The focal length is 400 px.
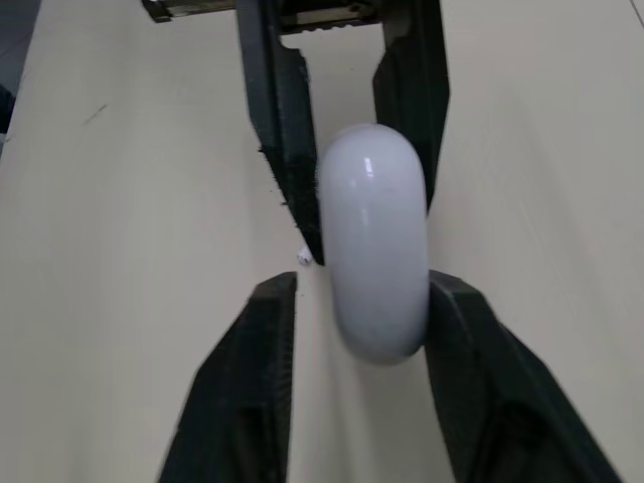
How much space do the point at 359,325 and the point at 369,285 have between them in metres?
0.010

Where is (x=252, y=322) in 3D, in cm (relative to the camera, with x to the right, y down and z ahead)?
(-1.3, 1.5, 7.2)

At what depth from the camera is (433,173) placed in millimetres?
94

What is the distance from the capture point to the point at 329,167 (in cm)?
7.7

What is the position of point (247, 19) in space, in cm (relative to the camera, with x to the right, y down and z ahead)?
(-1.7, -5.2, 8.9)

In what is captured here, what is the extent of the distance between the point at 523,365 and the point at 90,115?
0.235 metres

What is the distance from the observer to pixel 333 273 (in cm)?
8.2

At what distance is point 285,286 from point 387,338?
2.4 cm

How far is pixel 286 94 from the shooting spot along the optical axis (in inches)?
3.54

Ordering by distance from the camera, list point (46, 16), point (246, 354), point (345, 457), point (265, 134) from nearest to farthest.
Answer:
point (246, 354) < point (265, 134) < point (345, 457) < point (46, 16)

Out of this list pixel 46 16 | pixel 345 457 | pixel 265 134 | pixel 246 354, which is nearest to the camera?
pixel 246 354

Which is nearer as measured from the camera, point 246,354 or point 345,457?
point 246,354

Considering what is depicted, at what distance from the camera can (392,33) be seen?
10.0 centimetres

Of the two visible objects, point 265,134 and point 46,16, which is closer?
point 265,134

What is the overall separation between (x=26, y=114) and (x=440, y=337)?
24.3 centimetres

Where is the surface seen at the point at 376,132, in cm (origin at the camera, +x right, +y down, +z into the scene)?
(1.1, -2.2, 7.8)

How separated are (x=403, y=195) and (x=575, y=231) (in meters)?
0.176

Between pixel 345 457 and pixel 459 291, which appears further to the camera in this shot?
pixel 345 457

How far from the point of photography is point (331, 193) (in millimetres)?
77

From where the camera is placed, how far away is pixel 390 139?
0.077 metres

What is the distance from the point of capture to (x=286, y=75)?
0.090 m

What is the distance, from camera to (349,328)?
0.265 feet

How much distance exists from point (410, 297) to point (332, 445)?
0.114 metres
